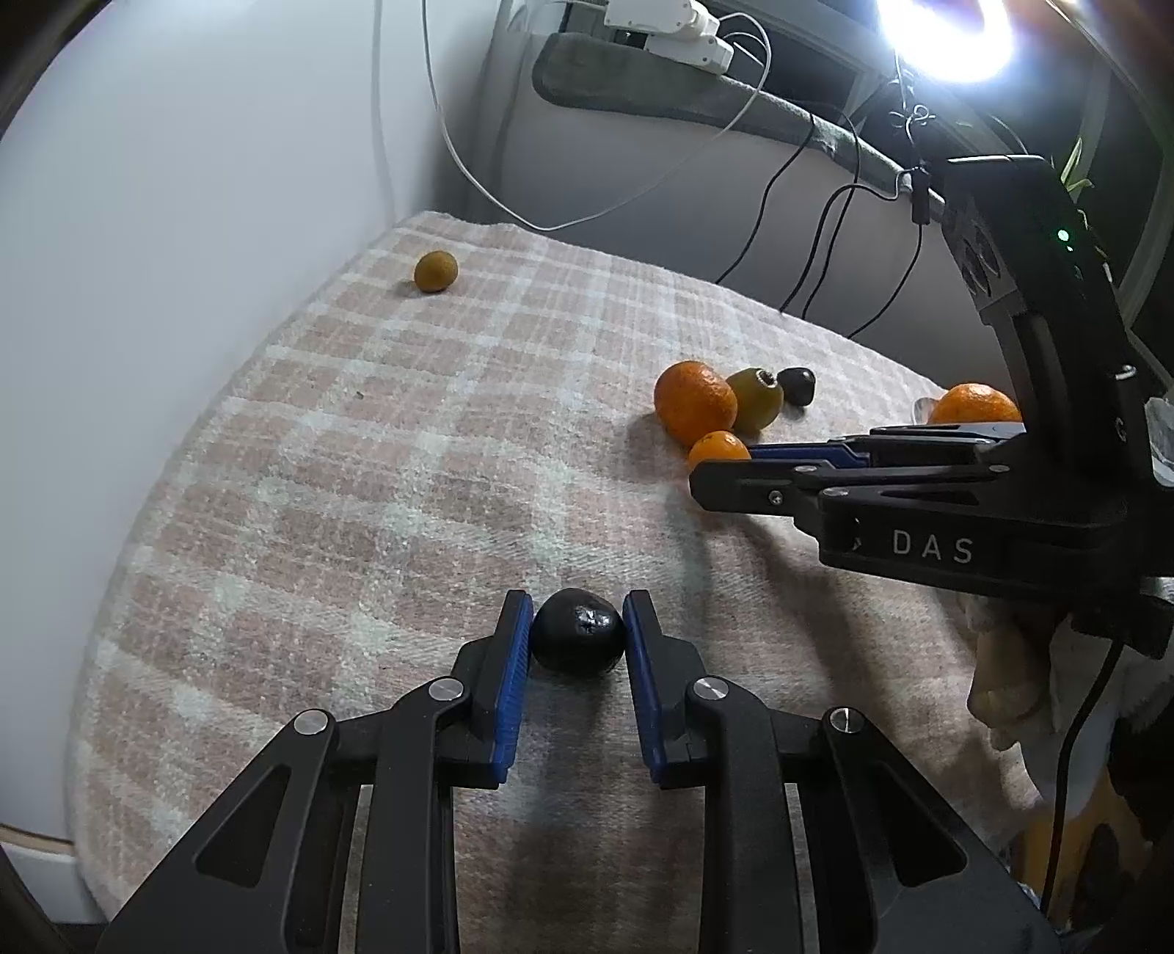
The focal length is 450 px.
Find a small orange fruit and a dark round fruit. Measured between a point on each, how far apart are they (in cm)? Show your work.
Small orange fruit: pixel (695, 402), depth ≈ 18.0 cm
Dark round fruit: pixel (577, 634), depth ≈ 11.0 cm
Difference in the image plane ≈ 8.7 cm
Depth difference = 18.0 − 11.0 = 7.0 cm
Distance = √(difference in the image plane² + depth difference²) = √(8.7² + 7.0²) = 11.2 cm
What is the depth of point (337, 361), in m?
0.182
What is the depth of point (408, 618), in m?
0.120
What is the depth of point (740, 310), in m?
0.314
